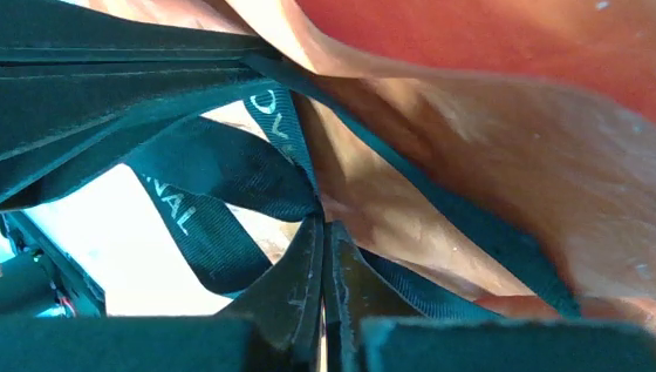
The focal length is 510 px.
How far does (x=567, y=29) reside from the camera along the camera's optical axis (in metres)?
0.102

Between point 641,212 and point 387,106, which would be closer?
point 641,212

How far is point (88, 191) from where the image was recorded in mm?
391

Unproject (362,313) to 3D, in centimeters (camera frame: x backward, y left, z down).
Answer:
(-8.0, -0.5, 2.0)

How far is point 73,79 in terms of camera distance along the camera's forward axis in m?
0.103

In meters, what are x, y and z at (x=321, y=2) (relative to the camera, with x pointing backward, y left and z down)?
(-0.122, 0.002, -0.045)

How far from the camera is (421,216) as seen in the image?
0.137m

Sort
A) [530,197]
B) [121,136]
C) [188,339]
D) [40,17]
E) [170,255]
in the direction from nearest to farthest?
[188,339]
[40,17]
[530,197]
[121,136]
[170,255]

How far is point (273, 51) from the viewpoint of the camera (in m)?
0.132

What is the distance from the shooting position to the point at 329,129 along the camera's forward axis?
14.2 cm

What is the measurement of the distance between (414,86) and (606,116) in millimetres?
41

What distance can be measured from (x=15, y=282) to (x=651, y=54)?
1.743 feet

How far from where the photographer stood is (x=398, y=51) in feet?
0.390

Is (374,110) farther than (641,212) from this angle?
Yes

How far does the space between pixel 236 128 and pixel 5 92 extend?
0.075m

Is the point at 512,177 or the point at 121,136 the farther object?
the point at 121,136

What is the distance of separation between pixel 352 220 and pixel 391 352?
117 millimetres

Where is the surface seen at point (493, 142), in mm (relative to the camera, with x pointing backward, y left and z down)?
(-117, -38, -10)

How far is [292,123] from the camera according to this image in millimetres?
145

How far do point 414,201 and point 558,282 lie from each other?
0.040 meters

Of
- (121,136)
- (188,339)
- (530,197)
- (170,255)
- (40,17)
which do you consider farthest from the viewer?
(170,255)

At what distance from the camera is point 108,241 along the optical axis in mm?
402

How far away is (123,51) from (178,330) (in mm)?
92
